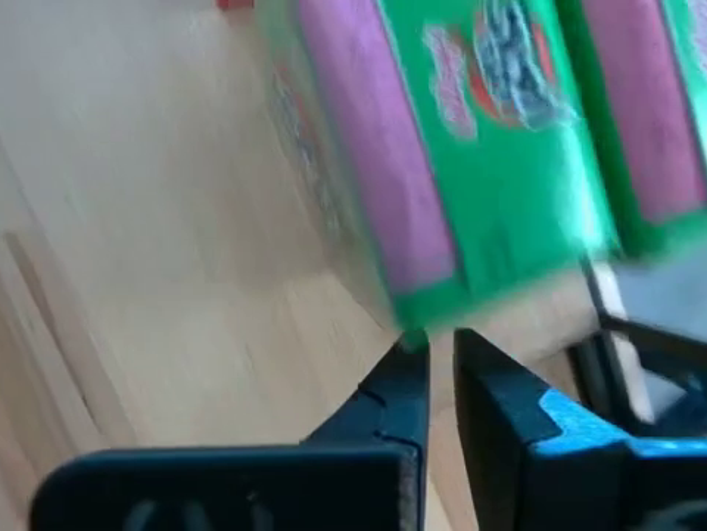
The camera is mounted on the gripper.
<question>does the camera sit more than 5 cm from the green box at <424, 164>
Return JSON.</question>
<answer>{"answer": true}</answer>
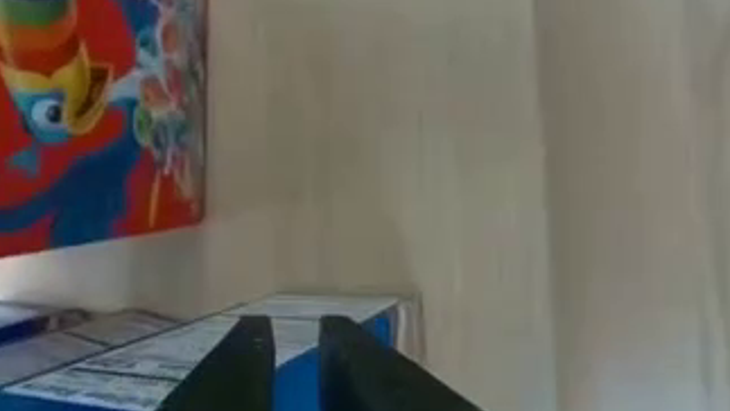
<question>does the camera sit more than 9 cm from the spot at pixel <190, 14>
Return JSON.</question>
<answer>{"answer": true}</answer>
